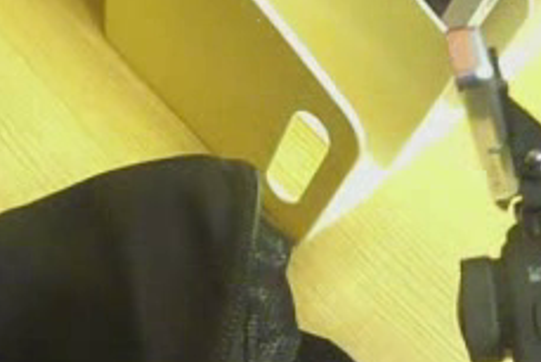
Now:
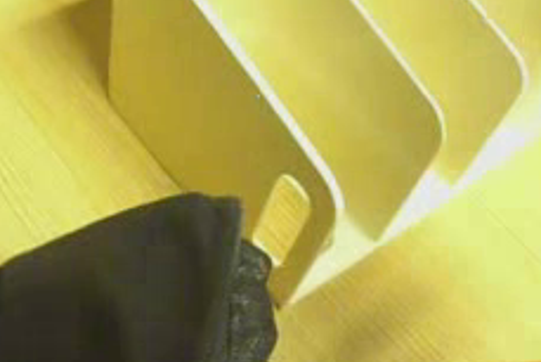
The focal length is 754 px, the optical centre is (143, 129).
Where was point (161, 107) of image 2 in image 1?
[163, 43]
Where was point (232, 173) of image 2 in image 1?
[242, 107]
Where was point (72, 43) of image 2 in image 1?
out of view
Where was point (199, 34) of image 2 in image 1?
out of view
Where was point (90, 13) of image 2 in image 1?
out of view
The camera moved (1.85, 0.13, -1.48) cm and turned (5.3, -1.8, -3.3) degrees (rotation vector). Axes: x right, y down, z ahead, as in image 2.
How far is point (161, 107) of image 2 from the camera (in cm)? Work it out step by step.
Match in image 1: (163, 43)
Lens distortion: too large to triangulate
Depth ≈ 48.0 cm
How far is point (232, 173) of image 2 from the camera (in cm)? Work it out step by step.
Match in image 1: (242, 107)
Lens distortion: too large to triangulate
Depth ≈ 43.6 cm
